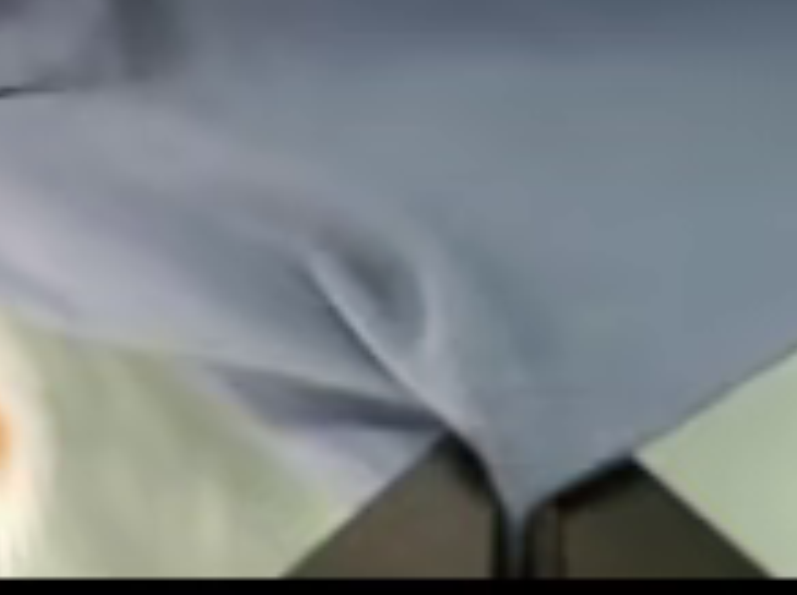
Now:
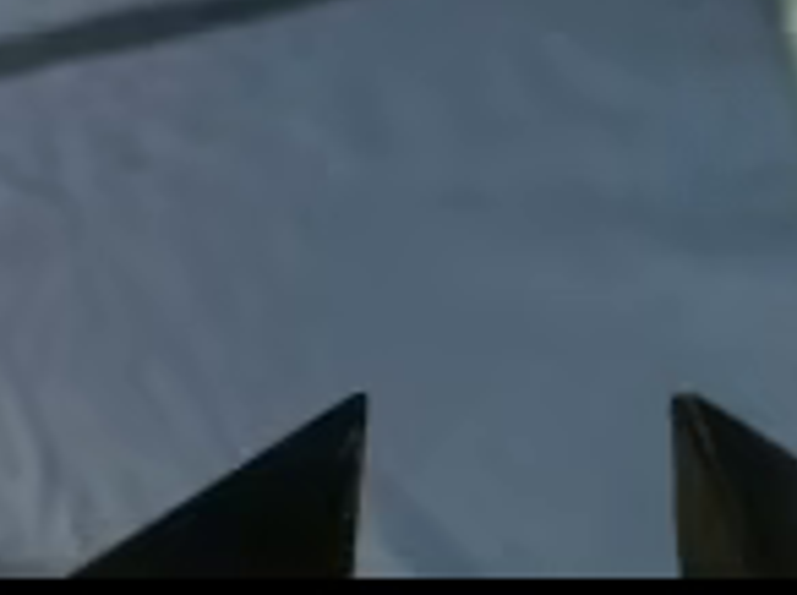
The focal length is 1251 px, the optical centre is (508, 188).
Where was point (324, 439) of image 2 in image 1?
on the gripper
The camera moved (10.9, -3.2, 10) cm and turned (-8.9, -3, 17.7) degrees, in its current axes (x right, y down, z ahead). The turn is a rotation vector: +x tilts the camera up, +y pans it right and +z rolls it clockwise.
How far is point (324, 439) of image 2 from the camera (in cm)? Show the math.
Match in image 1: it moves with the camera, so can't triangulate
Depth by eye ~ 17.2 cm
